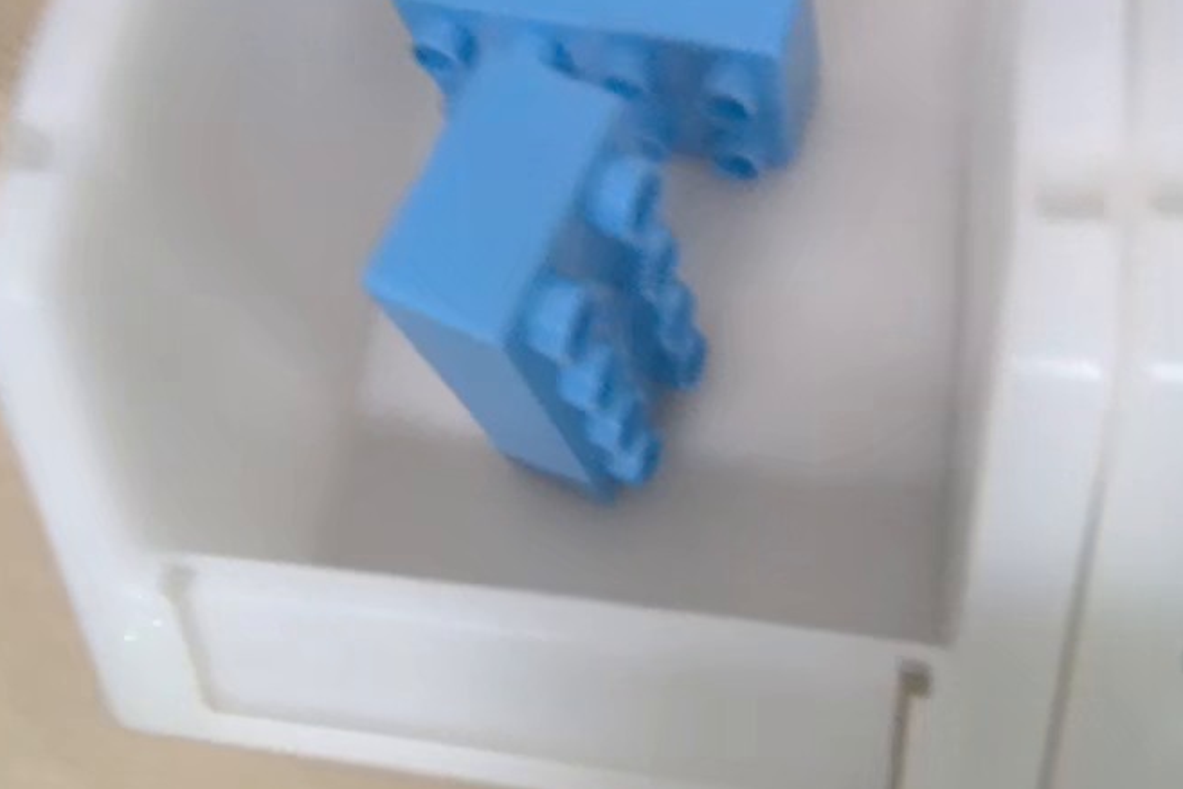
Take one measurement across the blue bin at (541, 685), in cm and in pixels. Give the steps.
Physical size ≈ 12.0 cm
Edge pixels: (36, 37), (1127, 124)
Size in the image = √((1127 − 36)² + (124 − 37)²) = 1094 px
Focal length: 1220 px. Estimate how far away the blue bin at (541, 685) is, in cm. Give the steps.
Distance = focal length × physical size ÷ size in the image = 1220 × 12.0 ÷ 1094 = 13.4 cm
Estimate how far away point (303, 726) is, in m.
0.157
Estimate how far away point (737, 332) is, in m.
0.196
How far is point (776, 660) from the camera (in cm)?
13.8
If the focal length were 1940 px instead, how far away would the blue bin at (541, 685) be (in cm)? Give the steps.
Distance = focal length × physical size ÷ size in the image = 1940 × 12.0 ÷ 1094 = 21.3 cm
